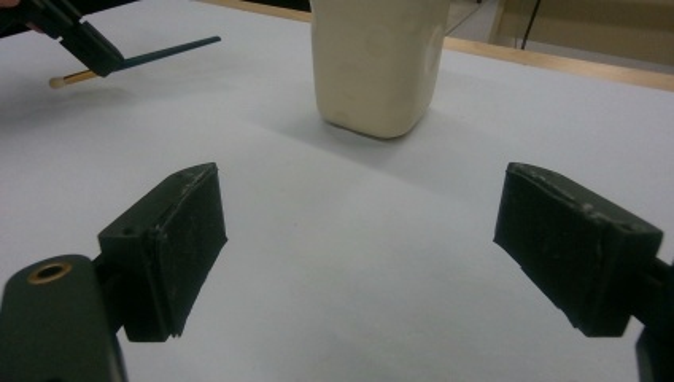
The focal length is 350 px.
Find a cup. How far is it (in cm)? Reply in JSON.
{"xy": [377, 37], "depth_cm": 21.4}
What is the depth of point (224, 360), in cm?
15.2
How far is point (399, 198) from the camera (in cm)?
22.4
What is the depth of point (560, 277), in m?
0.080
